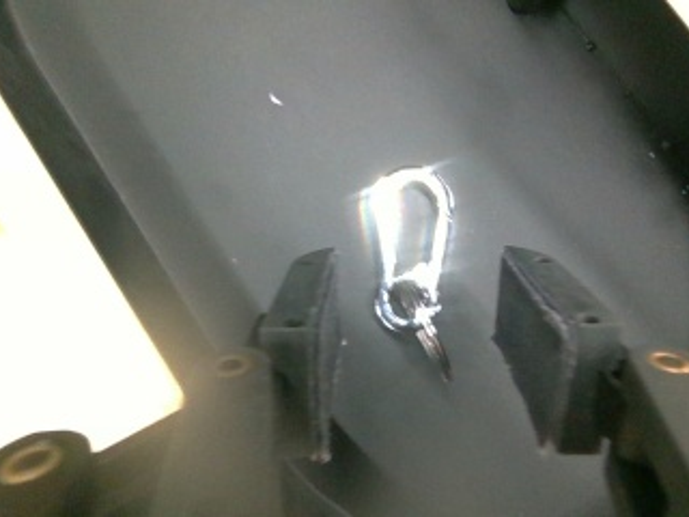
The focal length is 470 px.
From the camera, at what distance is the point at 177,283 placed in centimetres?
14.3

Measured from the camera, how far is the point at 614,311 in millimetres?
135

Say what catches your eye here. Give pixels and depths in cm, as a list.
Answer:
- black tray [190, 119]: 14.7 cm
- carabiner [414, 242]: 14.0 cm

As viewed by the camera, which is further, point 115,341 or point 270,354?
point 115,341

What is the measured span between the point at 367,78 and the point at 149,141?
6.9 centimetres

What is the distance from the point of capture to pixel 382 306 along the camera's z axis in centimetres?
13.9

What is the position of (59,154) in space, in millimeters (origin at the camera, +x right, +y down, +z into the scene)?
(-76, -28, 131)

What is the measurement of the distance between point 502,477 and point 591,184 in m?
0.091

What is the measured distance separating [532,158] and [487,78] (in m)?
0.029

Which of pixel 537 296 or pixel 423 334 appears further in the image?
pixel 423 334

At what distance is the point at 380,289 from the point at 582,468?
0.259ft

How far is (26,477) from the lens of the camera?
58 millimetres

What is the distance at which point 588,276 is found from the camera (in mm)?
136

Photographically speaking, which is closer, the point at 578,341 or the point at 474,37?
the point at 578,341

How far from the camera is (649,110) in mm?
136

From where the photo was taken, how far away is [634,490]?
0.062 metres

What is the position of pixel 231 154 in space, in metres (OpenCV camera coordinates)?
(-0.034, -0.032, 0.145)

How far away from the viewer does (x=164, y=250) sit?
144mm
